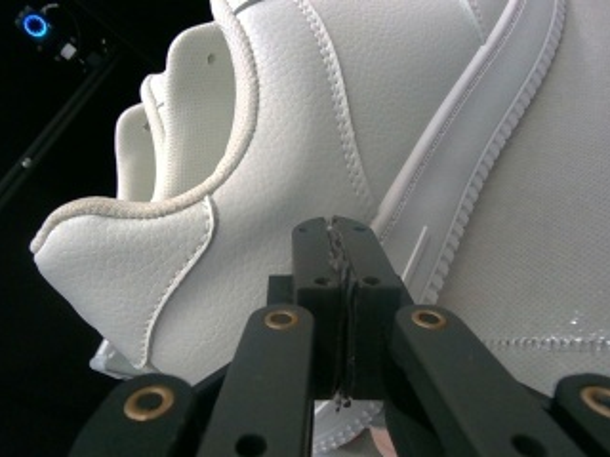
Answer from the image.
Quick one: depth of the spot at (x=37, y=98)?
That's 109.4 centimetres.
What distance is there between the spot at (x=25, y=431) and the spot at (x=35, y=280)?
39.0 centimetres or so.
Which has the larger distance to the camera, the spot at (x=25, y=431) or the spot at (x=477, y=40)?
My answer is the spot at (x=25, y=431).
Tell me if the spot at (x=33, y=349) is nearer to the camera than 80 centimetres. (Y/N)
N
Let me know the depth of the spot at (x=21, y=296).
Estimated at 104.4 centimetres.
is the spot at (x=35, y=280) further away than 50 centimetres from cam
(Y/N)
Y
